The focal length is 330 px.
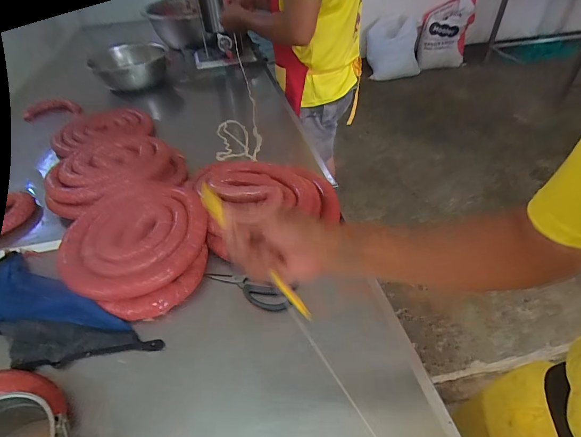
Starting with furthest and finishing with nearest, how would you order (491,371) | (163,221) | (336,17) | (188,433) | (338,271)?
(491,371) → (336,17) → (163,221) → (188,433) → (338,271)

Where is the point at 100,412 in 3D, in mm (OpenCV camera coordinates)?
(-281, 286, 485)

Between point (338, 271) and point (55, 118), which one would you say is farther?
point (55, 118)

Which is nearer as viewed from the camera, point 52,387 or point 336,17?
point 52,387

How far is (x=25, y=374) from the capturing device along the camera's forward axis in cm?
49.3

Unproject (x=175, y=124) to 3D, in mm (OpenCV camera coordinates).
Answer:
(-520, -423, 1487)

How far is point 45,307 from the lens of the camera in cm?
58.1

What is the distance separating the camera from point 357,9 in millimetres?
1108

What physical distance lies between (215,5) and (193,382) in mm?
1485

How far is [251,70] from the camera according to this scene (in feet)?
5.29

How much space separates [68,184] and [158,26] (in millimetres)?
1048

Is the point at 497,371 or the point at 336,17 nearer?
the point at 336,17

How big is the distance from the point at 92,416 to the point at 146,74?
43.73 inches

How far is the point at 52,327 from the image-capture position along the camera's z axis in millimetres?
564

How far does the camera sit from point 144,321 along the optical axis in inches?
22.33

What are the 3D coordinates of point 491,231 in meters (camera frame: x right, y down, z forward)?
(0.220, 0.014, 0.358)

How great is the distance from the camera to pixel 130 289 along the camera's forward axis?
57.9cm

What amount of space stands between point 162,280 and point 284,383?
0.917ft

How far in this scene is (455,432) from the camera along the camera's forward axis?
1.437 ft

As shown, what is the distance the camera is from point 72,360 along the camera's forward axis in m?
0.53

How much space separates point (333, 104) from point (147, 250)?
0.91 meters

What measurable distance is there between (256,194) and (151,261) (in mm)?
255

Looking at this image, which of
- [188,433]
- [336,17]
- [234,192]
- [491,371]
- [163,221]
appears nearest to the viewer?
[188,433]
